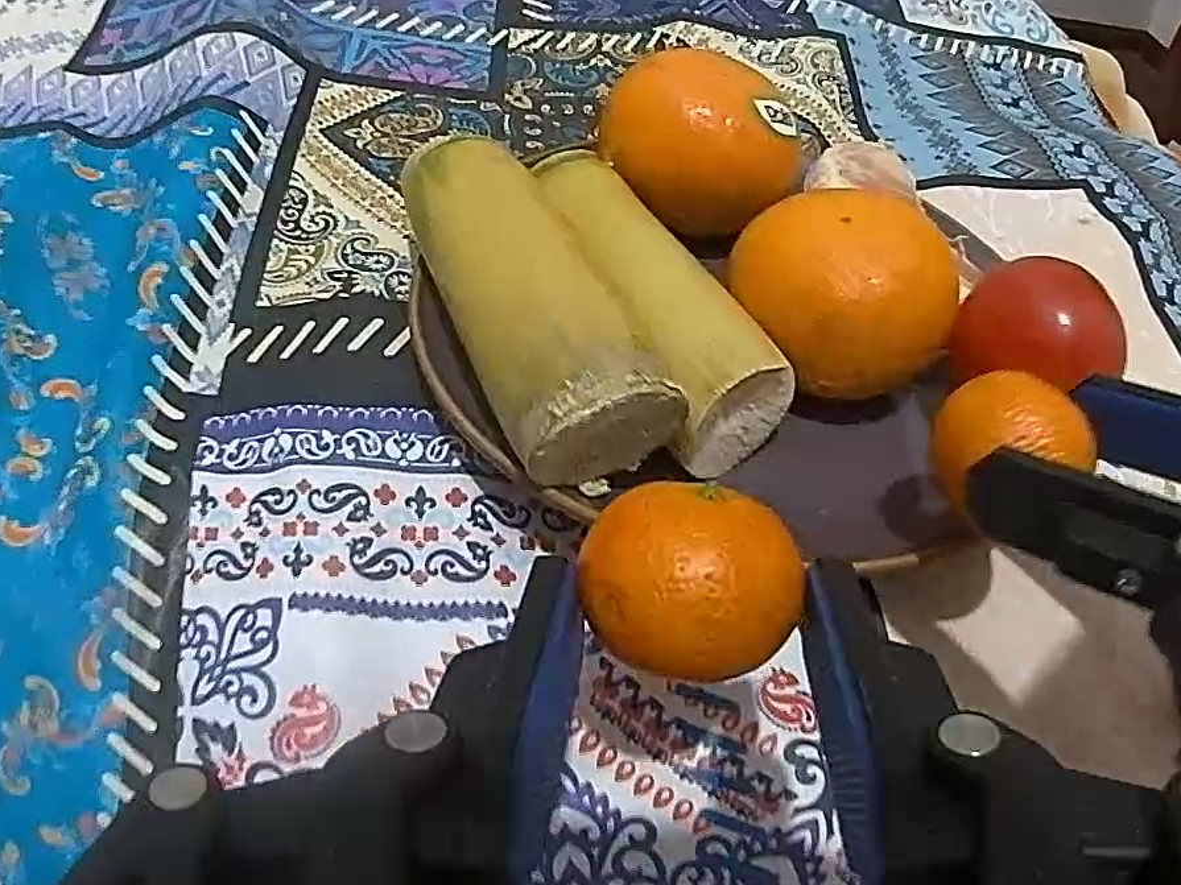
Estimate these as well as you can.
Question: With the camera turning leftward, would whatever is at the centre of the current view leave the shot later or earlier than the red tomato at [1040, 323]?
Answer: later

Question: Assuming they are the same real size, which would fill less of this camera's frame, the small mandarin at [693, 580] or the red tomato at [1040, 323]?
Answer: the red tomato

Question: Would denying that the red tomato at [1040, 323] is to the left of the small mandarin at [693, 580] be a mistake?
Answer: no

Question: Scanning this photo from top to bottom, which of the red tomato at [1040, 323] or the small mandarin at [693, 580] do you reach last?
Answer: the small mandarin

